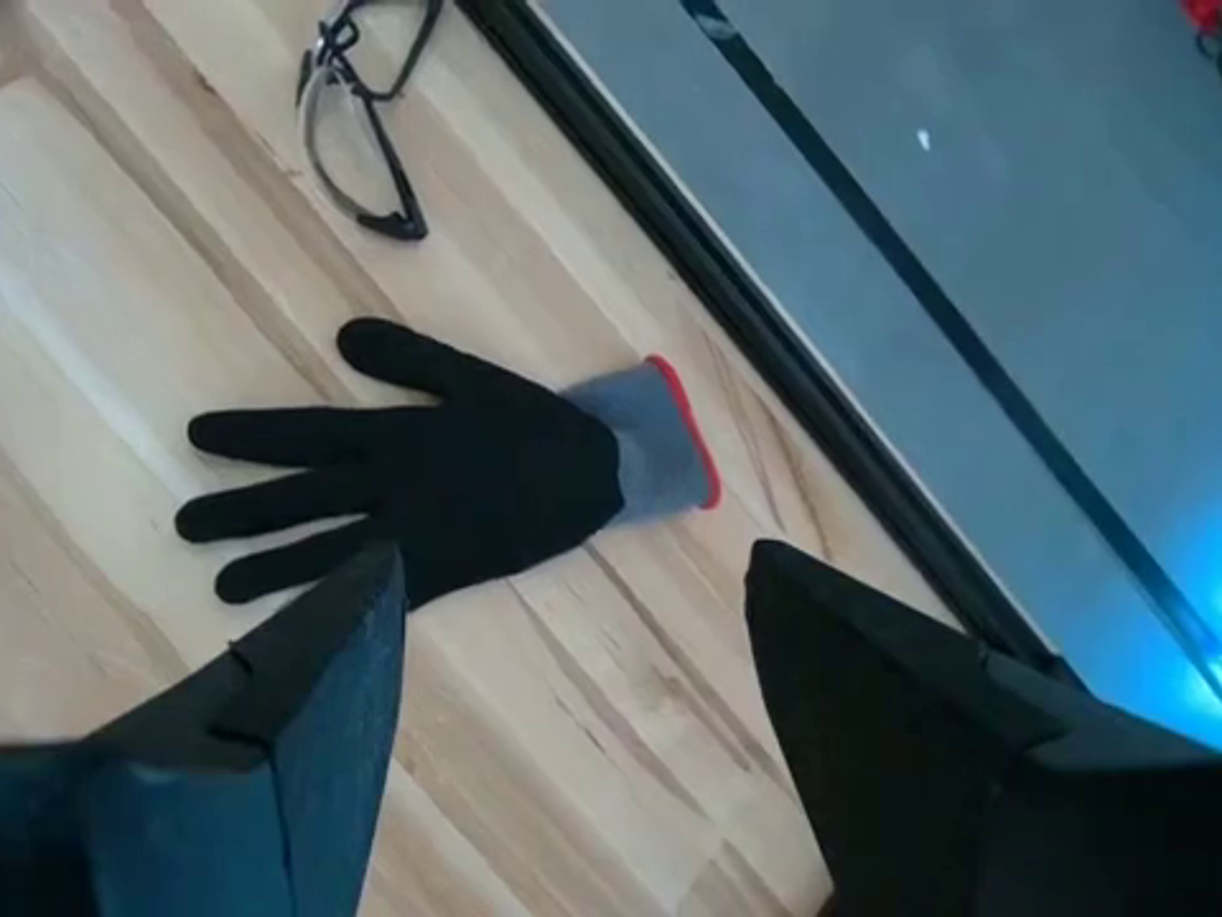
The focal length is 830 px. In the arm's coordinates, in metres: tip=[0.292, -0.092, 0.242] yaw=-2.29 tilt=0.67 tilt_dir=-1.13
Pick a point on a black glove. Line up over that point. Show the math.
Black glove: pixel (490, 475)
Spot straight below the gripper: (354, 644)
Error right in the image ≈ 0.055 m
Error up in the image ≈ 0.074 m
Image right, in the arm's axes = (cos(yaw), sin(yaw)) = (cos(-2.29), sin(-2.29)) = (-0.659, -0.752)
Image up, in the arm's axes = (-sin(yaw), cos(yaw)) = (0.752, -0.659)
Move = error right × image right + error up × image up = 0.055 × (-0.659, -0.752) + 0.074 × (0.752, -0.659) = (0.019, -0.090) m
Target = tip + move = (0.292, -0.092) + (0.019, -0.090) = (0.311, -0.182) m
Length of the move = √(0.019² + (-0.090)²) = 0.092 m
Lined up already (within 0.02 m)? 0.092 ≥ 0.02, so no
